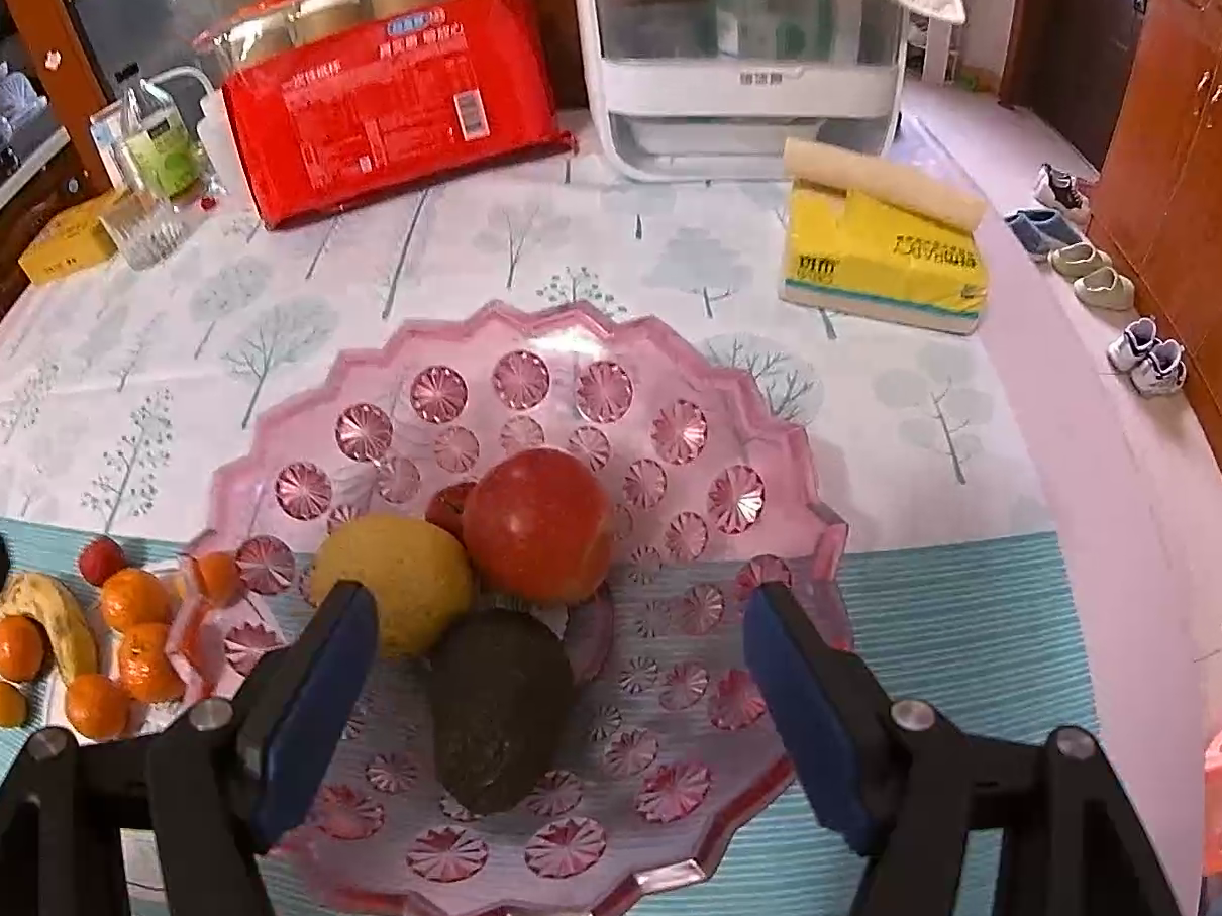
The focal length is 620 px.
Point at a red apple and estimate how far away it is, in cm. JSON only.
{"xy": [537, 515], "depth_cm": 23.6}
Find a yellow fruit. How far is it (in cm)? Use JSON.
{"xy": [414, 570], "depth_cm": 22.3}
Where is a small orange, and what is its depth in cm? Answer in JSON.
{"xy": [133, 597], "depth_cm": 27.0}
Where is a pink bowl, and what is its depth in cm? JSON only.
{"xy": [672, 756], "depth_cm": 20.0}
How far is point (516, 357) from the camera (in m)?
0.307
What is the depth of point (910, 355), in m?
0.339
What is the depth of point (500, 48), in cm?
45.5
